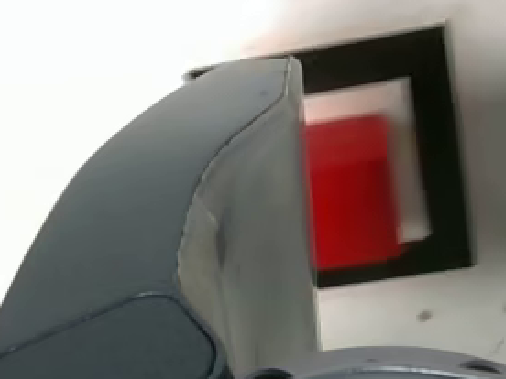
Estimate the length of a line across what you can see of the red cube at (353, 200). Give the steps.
Physical size ≈ 5.5 cm
Edge pixels: (347, 117), (359, 265)
Size in pixels = √((359 − 347)² + (265 − 117)²) = 148 px
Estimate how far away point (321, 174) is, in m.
0.235
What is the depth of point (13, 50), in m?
0.268
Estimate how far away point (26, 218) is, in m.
0.298
